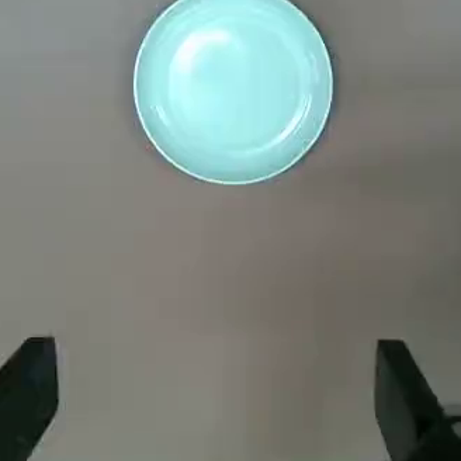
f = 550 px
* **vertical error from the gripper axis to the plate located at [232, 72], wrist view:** up: 9.9 cm
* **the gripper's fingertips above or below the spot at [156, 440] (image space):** above
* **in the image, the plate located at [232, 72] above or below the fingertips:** above
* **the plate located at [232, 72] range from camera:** 55.6 cm
